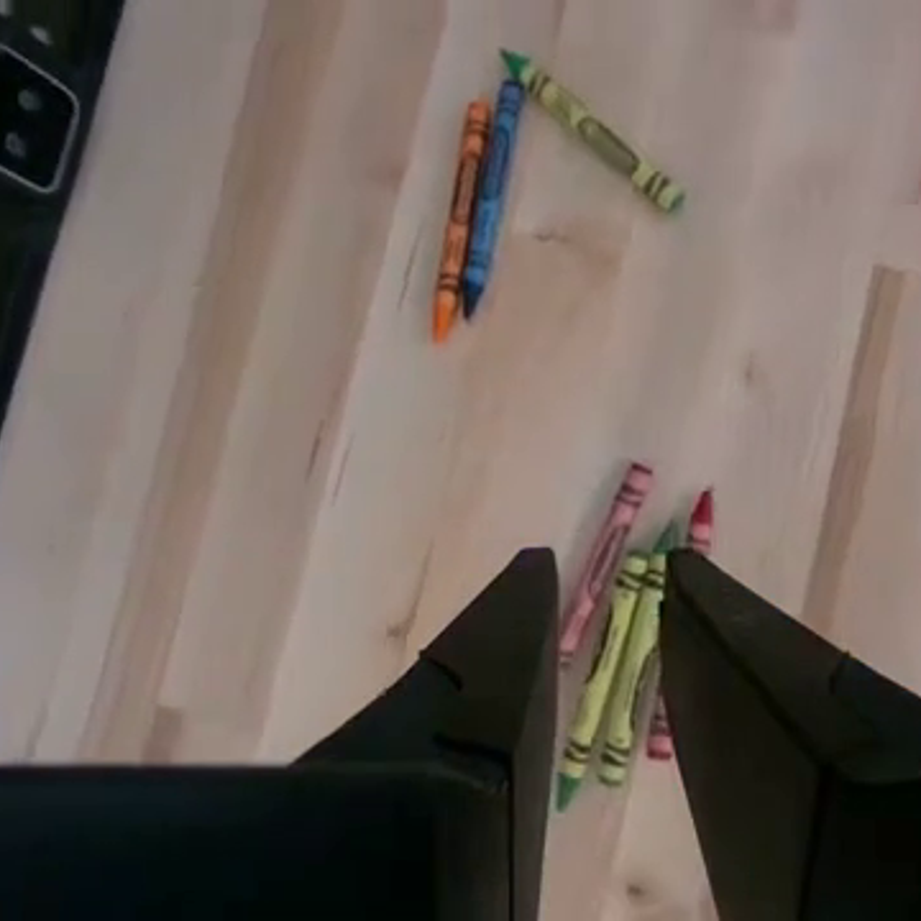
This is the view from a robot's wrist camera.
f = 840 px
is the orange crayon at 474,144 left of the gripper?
Yes.
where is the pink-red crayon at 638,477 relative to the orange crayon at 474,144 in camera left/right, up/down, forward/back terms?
5.8 cm right, then 12.3 cm down, then 2.3 cm back.
